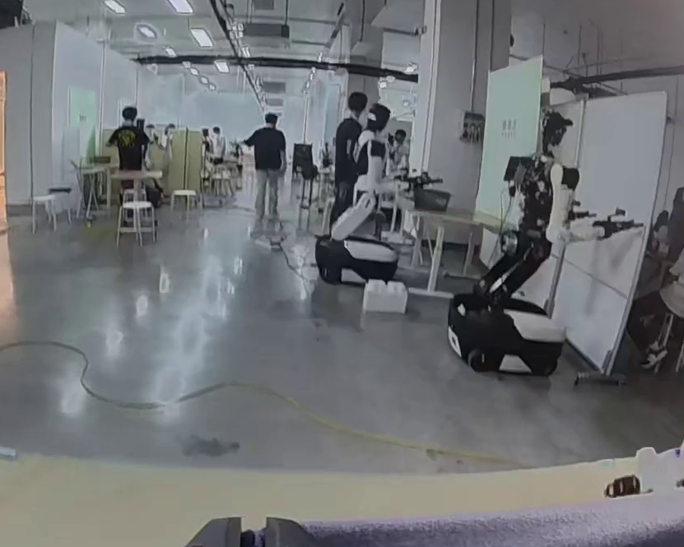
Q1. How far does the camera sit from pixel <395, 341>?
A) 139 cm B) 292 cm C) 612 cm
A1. B)

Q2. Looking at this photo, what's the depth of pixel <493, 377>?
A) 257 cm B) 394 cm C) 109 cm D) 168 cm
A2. A)

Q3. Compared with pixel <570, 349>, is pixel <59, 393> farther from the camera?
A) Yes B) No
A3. B)

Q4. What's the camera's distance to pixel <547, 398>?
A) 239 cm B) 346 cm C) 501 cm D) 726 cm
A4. A)

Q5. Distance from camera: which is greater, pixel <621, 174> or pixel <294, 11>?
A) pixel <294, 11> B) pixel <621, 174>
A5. A)

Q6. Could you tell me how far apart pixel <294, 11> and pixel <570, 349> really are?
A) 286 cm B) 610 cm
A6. B)

